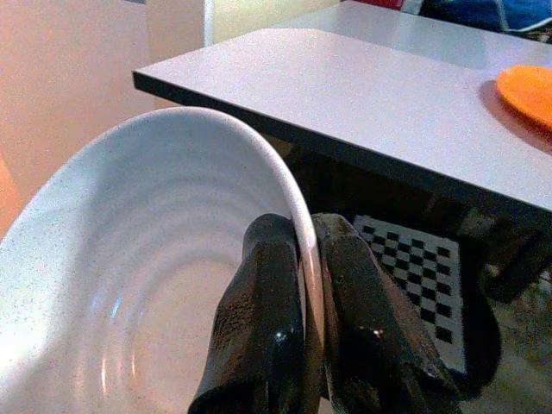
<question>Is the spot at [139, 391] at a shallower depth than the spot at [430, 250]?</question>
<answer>yes</answer>
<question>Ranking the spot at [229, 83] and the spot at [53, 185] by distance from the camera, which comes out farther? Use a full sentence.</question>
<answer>Of the spot at [229, 83] and the spot at [53, 185], the more remote from the camera is the spot at [229, 83].</answer>
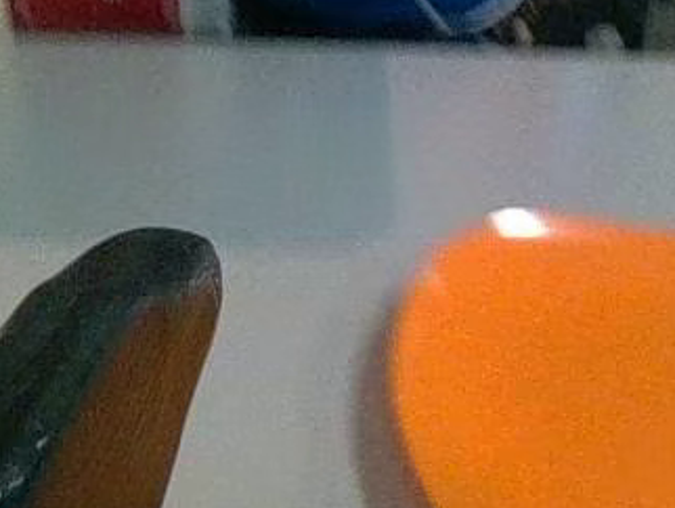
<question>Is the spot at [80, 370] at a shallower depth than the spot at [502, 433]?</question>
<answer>yes</answer>
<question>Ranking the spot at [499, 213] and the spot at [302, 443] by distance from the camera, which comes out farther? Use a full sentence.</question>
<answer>Of the spot at [499, 213] and the spot at [302, 443], the more remote from the camera is the spot at [499, 213].</answer>
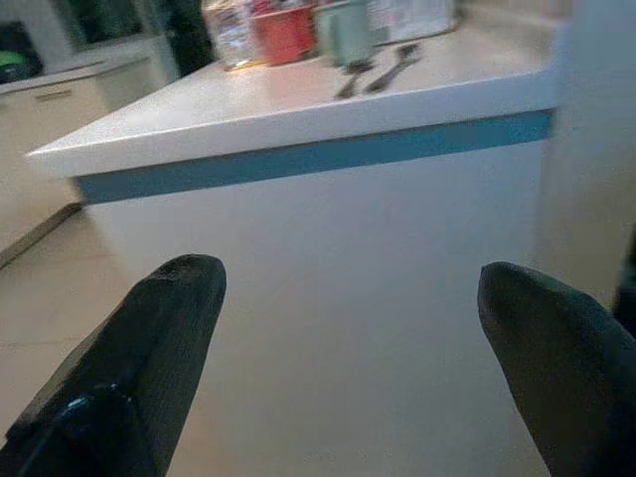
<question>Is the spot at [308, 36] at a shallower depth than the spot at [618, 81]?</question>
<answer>no</answer>
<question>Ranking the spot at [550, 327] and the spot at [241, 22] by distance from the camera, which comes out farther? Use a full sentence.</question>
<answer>Of the spot at [550, 327] and the spot at [241, 22], the more remote from the camera is the spot at [241, 22].</answer>
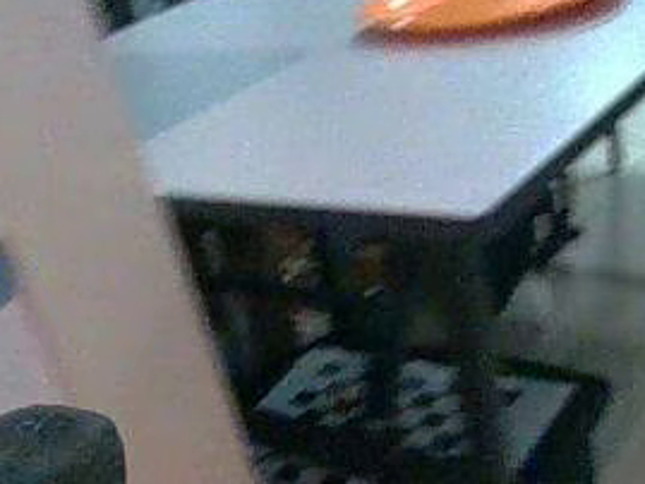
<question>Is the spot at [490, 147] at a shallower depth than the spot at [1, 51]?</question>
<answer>no</answer>
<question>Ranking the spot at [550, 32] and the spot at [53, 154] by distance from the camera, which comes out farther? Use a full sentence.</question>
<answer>Of the spot at [550, 32] and the spot at [53, 154], the more remote from the camera is the spot at [550, 32].</answer>
